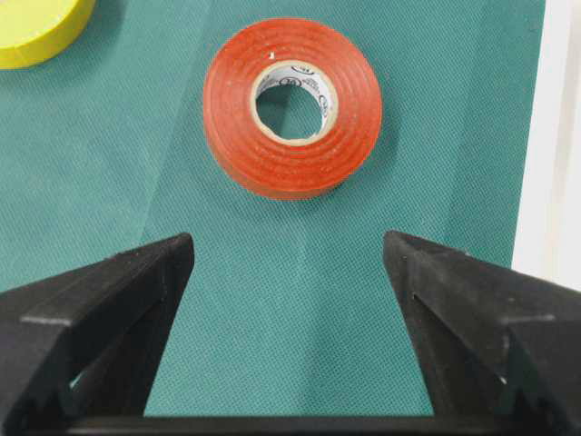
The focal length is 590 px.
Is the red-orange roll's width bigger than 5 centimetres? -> yes
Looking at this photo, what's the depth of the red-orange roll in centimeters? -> 24
